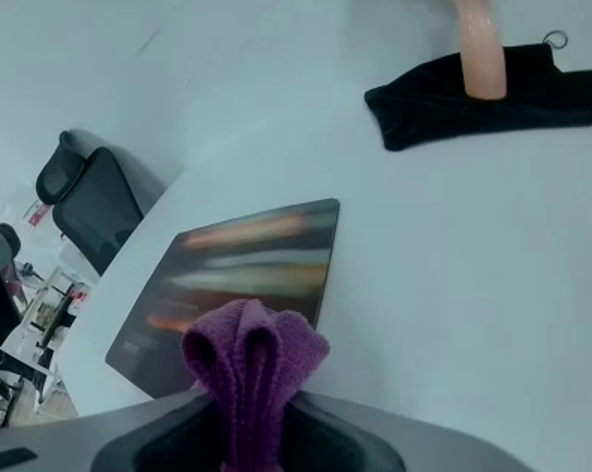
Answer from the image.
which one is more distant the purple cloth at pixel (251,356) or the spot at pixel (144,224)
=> The spot at pixel (144,224).
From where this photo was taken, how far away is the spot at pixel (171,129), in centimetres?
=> Around 53.2 centimetres.
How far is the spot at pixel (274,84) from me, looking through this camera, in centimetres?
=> Around 41.9 centimetres.
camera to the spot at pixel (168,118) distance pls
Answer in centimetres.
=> Around 50.8 centimetres.
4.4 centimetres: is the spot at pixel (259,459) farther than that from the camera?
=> Yes.
